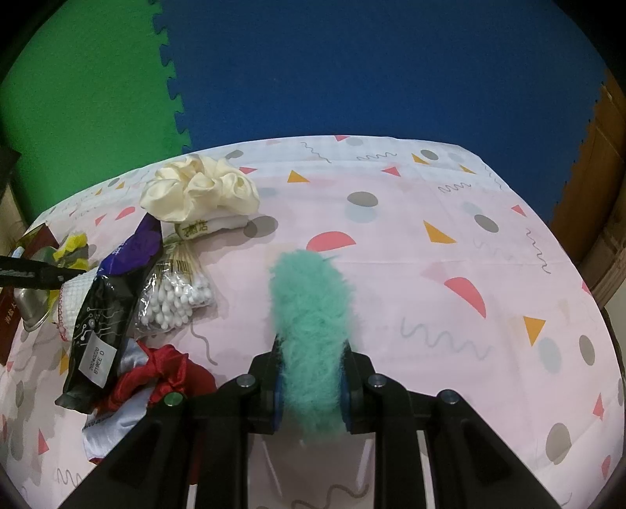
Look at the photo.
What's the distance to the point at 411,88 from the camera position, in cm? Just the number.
29.6
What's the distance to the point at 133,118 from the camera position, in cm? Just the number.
30.9
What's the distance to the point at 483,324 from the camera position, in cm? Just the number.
12.9
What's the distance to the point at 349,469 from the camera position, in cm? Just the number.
8.4
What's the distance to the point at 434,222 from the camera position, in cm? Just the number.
20.3
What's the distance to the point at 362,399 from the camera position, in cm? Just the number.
6.9
